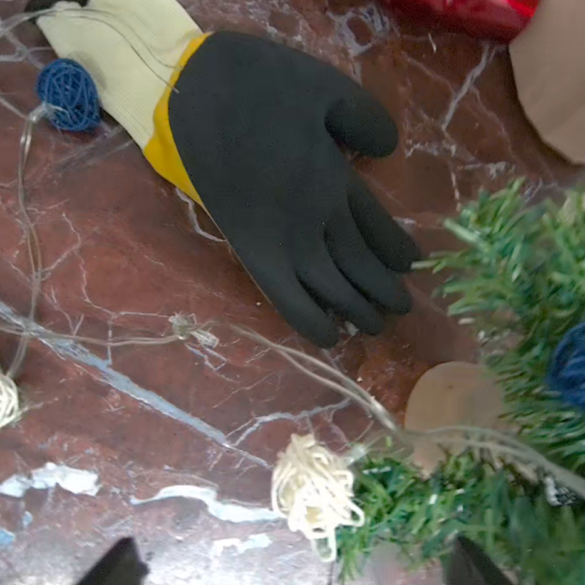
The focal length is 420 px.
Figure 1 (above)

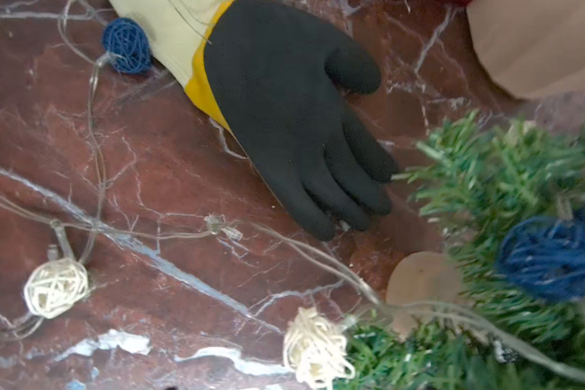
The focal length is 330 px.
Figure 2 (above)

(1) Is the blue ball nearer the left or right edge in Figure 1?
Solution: Left
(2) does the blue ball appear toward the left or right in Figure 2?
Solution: Left
